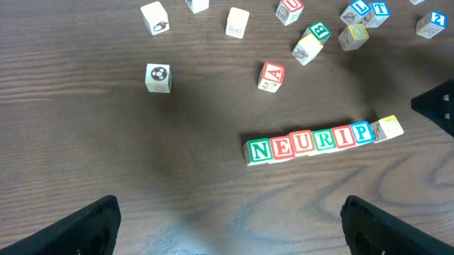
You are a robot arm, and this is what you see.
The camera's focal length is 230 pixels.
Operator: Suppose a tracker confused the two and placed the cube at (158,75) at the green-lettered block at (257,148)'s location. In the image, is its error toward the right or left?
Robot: right
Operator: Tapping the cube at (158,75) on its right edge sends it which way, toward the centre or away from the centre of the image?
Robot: away from the centre
